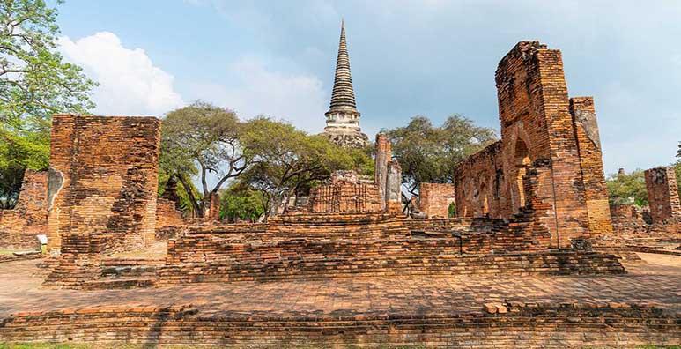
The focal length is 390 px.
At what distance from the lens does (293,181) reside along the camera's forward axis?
30672mm

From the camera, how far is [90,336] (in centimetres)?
434

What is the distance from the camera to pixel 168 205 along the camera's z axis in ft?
57.7

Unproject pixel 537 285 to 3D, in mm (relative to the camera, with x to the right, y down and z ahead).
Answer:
(3128, 1752, 6137)

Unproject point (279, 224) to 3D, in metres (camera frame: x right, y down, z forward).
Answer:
(-1.78, 1.46, 11.33)

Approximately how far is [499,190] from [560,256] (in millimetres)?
8882

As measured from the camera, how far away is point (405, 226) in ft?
37.5

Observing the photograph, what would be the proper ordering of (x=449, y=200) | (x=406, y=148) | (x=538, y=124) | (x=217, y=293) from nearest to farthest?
(x=217, y=293) < (x=538, y=124) < (x=449, y=200) < (x=406, y=148)

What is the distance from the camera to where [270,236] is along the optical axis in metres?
10.2

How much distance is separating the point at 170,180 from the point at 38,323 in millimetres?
20755

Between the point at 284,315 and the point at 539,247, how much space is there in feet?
21.6

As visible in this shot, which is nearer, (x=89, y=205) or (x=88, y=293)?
(x=88, y=293)

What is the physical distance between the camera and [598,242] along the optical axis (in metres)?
9.70

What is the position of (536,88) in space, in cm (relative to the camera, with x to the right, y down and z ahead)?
(540, -236, 1064)

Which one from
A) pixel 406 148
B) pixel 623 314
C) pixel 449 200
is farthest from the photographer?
pixel 406 148

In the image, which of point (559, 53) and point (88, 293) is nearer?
point (88, 293)

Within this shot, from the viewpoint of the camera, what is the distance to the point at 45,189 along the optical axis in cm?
2028

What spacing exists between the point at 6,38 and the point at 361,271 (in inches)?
633

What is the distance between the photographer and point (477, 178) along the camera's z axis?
18344mm

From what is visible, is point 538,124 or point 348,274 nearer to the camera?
point 348,274

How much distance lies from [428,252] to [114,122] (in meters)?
9.66

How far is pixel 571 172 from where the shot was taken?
32.8 ft

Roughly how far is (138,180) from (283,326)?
28.6 ft
